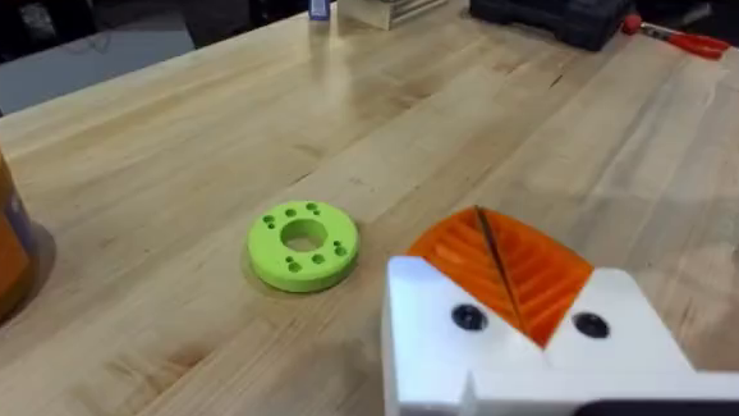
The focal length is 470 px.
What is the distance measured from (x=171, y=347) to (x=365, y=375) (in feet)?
0.44

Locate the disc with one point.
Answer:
(302, 243)

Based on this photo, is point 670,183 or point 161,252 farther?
point 670,183

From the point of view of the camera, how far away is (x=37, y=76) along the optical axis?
4.251 feet

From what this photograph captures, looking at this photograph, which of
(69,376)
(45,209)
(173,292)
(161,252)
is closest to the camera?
(69,376)

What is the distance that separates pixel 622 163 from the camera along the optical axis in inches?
20.19

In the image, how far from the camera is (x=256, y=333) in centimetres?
33.2

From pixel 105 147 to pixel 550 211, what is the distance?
455 millimetres

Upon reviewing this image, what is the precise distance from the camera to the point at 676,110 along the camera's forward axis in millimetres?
609

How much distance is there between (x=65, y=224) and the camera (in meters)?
0.40

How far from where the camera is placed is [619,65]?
702mm

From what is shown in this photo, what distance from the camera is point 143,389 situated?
0.30 metres

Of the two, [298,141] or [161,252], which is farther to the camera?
[298,141]

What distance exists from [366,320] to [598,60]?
0.60 meters

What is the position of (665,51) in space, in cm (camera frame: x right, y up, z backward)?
(47.8, 25.2, -75.4)

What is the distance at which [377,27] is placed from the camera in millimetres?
761

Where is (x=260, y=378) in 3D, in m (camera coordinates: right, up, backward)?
(-0.072, -0.112, -0.308)

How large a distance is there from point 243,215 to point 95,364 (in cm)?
16.3
